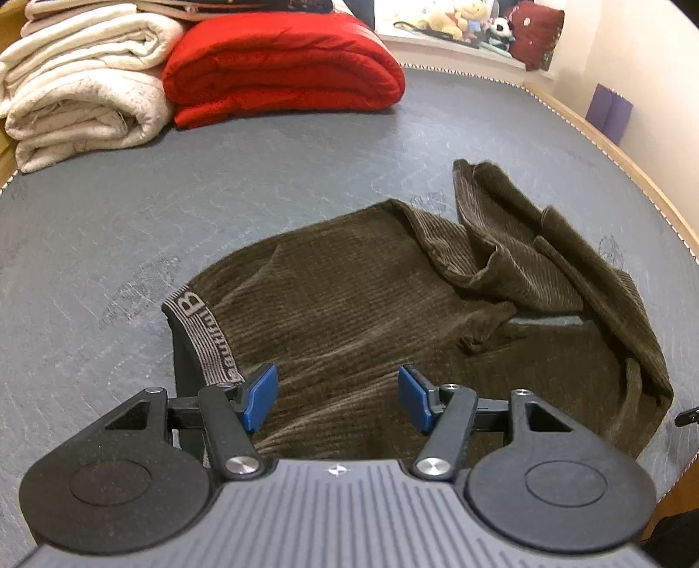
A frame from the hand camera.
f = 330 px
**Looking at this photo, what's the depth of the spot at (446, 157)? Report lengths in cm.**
~62.7 cm

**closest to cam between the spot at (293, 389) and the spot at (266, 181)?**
the spot at (293, 389)

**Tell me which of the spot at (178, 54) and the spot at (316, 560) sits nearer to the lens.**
the spot at (316, 560)

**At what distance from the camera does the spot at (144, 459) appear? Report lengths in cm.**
~5.5 cm

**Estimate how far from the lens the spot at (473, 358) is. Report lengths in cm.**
~33.0 cm

